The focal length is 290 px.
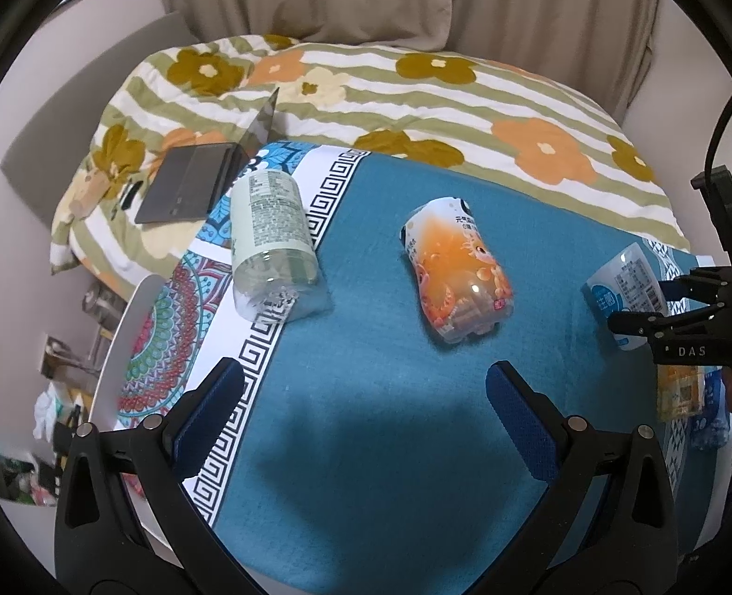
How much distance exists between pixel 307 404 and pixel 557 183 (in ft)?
2.140

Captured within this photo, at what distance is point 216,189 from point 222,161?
114 millimetres

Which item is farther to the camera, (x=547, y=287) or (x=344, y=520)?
(x=547, y=287)

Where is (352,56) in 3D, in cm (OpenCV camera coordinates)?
(-4.9, -81.9, 72.7)

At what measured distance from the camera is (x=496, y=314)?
16.3cm

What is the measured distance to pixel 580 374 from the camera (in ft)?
0.600

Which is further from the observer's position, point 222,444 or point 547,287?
point 547,287

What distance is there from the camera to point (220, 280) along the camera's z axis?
0.232m

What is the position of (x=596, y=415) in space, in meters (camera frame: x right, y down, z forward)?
(0.192, 0.103, 0.167)

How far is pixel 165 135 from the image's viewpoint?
1.980ft

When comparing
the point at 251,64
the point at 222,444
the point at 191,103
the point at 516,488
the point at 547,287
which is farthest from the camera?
the point at 251,64

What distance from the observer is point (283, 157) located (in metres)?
0.290

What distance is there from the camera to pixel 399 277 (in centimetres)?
22.6

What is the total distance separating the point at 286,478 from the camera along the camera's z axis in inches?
6.67

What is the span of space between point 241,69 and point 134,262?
0.857m

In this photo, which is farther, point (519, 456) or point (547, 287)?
point (547, 287)

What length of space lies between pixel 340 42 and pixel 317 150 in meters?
1.155

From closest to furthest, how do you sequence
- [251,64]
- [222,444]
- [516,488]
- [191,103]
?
[516,488] < [222,444] < [191,103] < [251,64]

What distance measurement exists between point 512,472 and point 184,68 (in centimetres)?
127.6

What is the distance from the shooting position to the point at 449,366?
0.197 metres

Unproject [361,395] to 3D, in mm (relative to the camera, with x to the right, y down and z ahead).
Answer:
(-3, 68, 193)

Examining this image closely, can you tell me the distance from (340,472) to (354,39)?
143.2cm

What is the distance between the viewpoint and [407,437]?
17.9 centimetres
